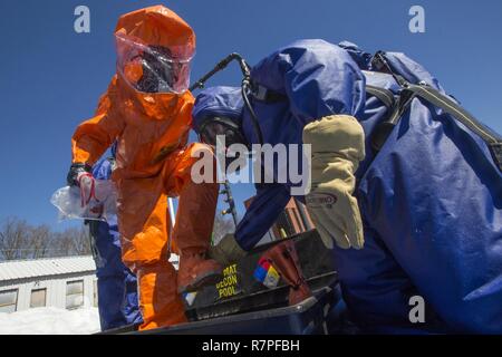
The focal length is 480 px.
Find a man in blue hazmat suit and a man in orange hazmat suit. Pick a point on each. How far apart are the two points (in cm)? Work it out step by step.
Man in blue hazmat suit: pixel (113, 266), depth: about 307.4 cm
Man in orange hazmat suit: pixel (153, 162), depth: about 254.3 cm
Gap in the image plane: about 73.6 cm
Depth gap = 307.4 - 254.3 = 53.1 cm
Straight-line distance = sqrt(gap in the image plane^2 + depth gap^2) = sqrt(73.6^2 + 53.1^2) = 90.8 cm
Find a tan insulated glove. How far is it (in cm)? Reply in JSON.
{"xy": [335, 179], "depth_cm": 140.2}
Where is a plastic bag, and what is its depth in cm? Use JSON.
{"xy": [87, 201], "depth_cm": 253.5}
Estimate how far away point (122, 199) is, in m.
2.50
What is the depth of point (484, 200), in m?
1.46
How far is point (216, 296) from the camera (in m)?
1.99
